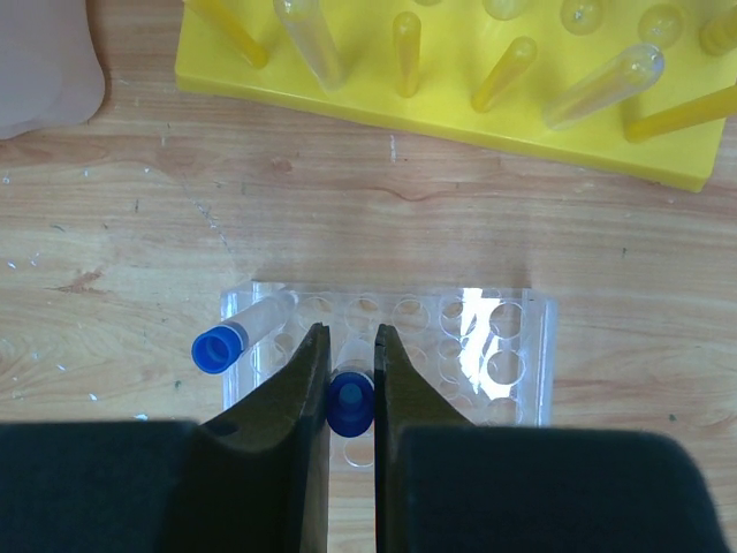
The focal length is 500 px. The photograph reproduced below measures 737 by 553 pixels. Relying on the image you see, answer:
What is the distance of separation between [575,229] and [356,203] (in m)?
0.099

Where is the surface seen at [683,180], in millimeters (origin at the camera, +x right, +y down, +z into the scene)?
(134, -41, 206)

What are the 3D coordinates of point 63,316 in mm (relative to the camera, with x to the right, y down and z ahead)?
(-147, 19, 241)

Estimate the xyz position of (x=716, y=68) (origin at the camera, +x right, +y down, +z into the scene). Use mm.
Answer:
(141, -84, 195)

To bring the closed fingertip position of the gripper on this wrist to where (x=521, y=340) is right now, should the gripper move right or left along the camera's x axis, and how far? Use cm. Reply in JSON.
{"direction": "right", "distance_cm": 7.3}

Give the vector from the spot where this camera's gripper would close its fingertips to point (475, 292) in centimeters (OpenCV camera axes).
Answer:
(5.2, -1.2, 7.6)

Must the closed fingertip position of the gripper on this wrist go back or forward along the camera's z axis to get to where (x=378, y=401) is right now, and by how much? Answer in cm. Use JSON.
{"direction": "back", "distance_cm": 6.1}

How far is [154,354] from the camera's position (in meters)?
0.240

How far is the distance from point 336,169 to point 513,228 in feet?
0.274

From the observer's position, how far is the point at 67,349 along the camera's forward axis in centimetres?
24.3

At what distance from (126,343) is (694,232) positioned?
269 millimetres

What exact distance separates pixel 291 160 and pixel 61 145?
0.109 m

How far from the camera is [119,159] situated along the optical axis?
230mm

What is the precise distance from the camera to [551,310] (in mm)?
224

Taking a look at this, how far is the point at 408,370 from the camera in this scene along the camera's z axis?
0.104 m

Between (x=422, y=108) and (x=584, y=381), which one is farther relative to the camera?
(x=584, y=381)

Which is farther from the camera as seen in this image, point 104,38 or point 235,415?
point 104,38

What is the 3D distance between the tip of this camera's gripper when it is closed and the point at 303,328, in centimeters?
8.7

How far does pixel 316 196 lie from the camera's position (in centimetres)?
22.6

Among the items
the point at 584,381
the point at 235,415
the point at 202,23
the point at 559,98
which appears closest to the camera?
the point at 235,415

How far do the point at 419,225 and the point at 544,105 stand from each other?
72 mm

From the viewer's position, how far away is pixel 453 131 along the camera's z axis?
8.23 inches

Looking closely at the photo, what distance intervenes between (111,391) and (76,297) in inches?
1.90

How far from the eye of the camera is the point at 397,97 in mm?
205

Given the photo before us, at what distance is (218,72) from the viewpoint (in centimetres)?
20.8

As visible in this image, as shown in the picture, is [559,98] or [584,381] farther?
[584,381]

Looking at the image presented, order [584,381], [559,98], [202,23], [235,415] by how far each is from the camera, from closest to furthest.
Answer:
[235,415] → [559,98] → [202,23] → [584,381]
